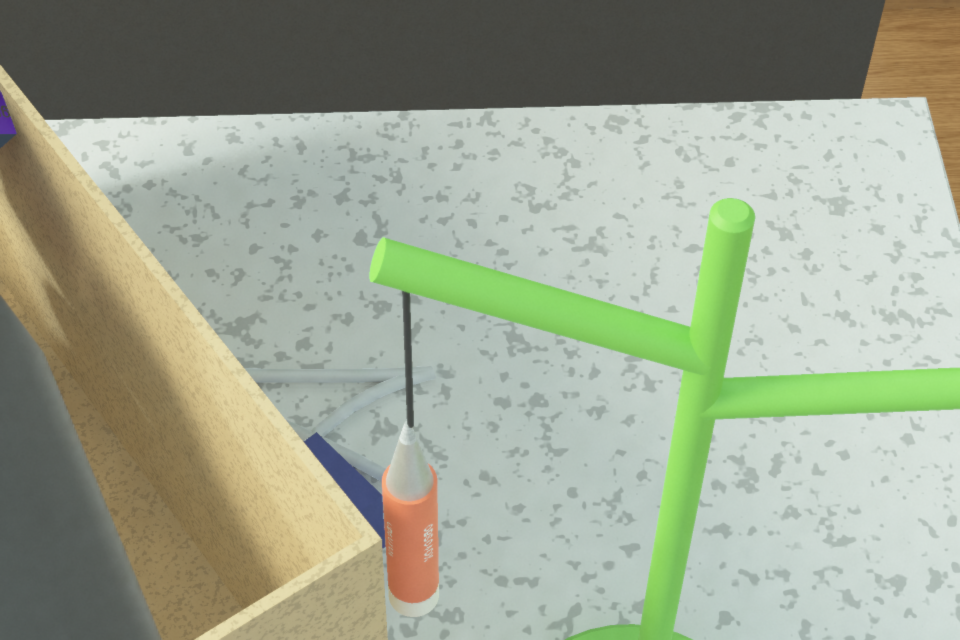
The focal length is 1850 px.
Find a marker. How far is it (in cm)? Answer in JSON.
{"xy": [411, 528], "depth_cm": 63.7}
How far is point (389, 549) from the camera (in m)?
0.657
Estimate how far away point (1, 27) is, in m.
1.148
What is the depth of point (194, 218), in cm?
98.2
